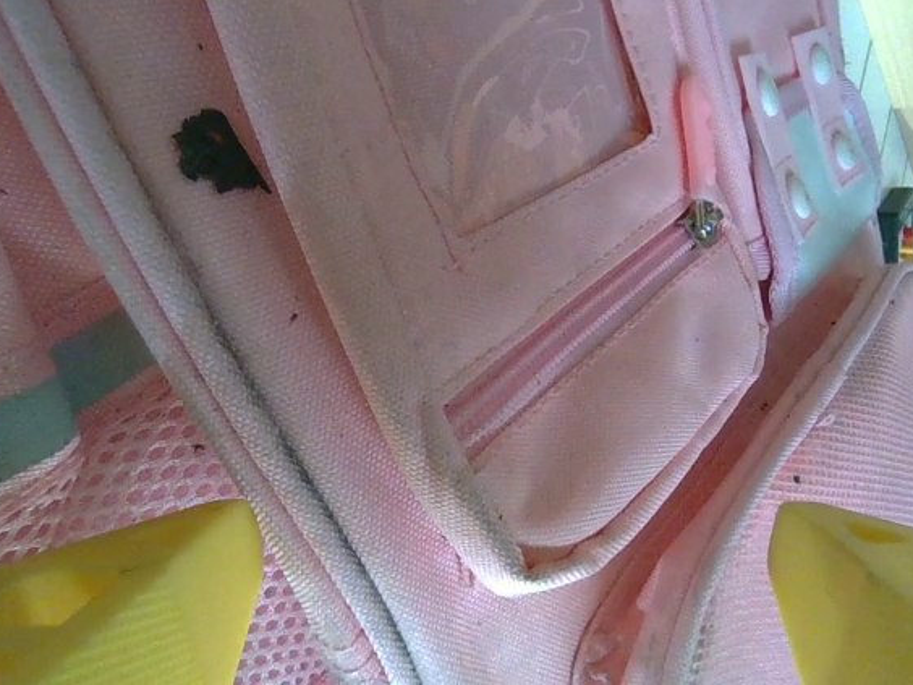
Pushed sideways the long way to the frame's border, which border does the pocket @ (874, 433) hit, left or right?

Left.

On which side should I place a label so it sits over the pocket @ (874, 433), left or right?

Right.

